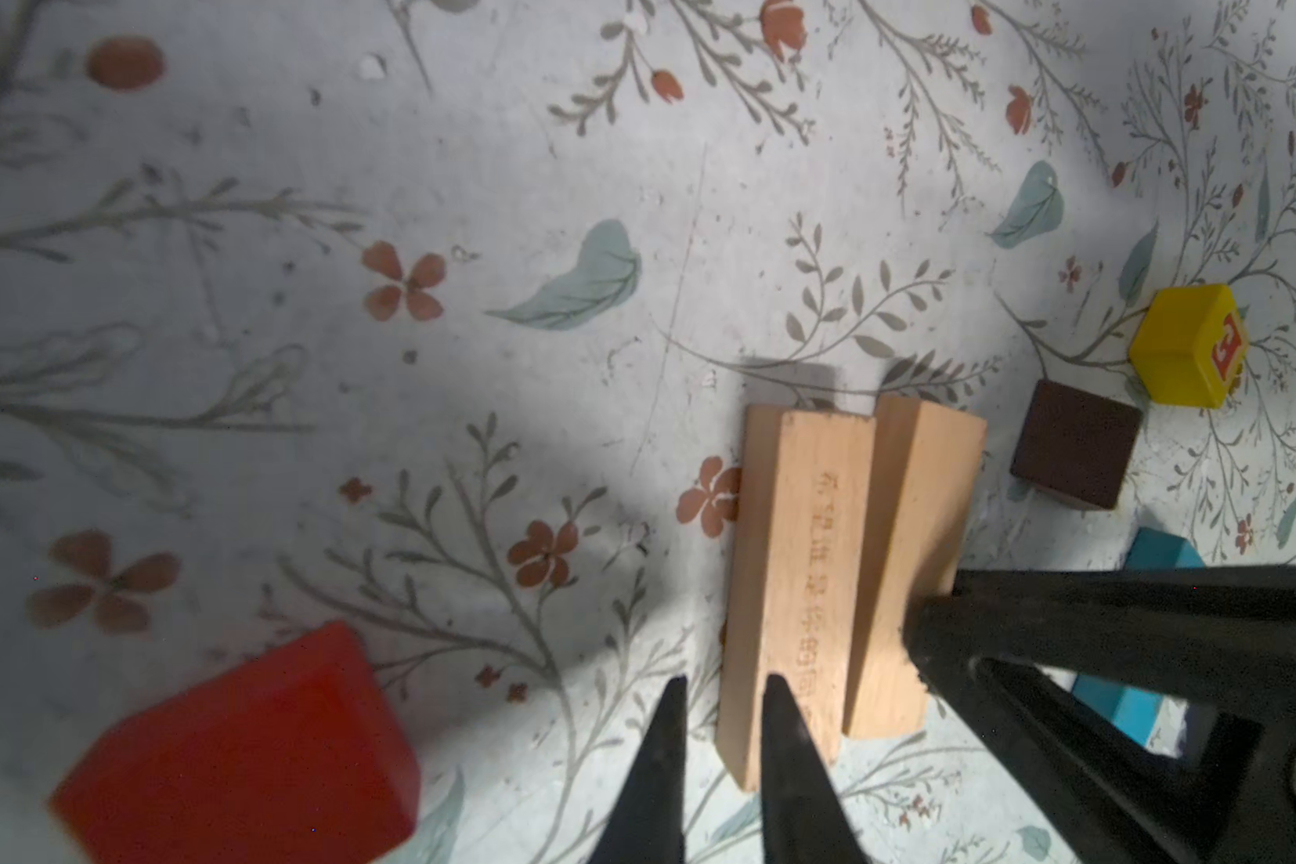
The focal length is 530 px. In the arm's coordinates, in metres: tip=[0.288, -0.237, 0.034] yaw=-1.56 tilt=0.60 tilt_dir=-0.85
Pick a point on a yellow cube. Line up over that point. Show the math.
Yellow cube: at (1190, 341)
Going straight down, the gripper lands at: (671, 651)
Gap right in the image ≈ 0.172 m
Gap up in the image ≈ 0.063 m
Image right, in the arm's axes = (cos(yaw), sin(yaw)) = (cos(-1.56), sin(-1.56)) = (0.011, -1.000)
Image up, in the arm's axes = (-sin(yaw), cos(yaw)) = (1.000, 0.011)
Move = gap right × image right + gap up × image up = 0.172 × (0.011, -1.000) + 0.063 × (1.000, 0.011) = (0.065, -0.171) m
New position = tip + move = (0.288, -0.237) + (0.065, -0.171) = (0.353, -0.408) m
Length of the move = √(0.065² + (-0.171)²) = 0.183 m
Lined up before the move (within 0.02 m)? 0.183 ≥ 0.02, so no
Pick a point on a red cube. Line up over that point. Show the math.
Red cube: at (261, 775)
Going straight down, the gripper lands at: (671, 651)
Gap right in the image ≈ -0.064 m
Gap up in the image ≈ 0.007 m (measured parallel to the ground, though from here the point appears below the landing spot)
Image right, in the arm's axes = (cos(yaw), sin(yaw)) = (cos(-1.56), sin(-1.56)) = (0.011, -1.000)
Image up, in the arm's axes = (-sin(yaw), cos(yaw)) = (1.000, 0.011)
Move = gap right × image right + gap up × image up = -0.064 × (0.011, -1.000) + 0.007 × (1.000, 0.011) = (0.006, 0.064) m
New position = tip + move = (0.288, -0.237) + (0.006, 0.064) = (0.294, -0.173) m
Length of the move = √(0.006² + 0.064²) = 0.064 m
Lined up before the move (within 0.02 m)? 0.064 ≥ 0.02, so no
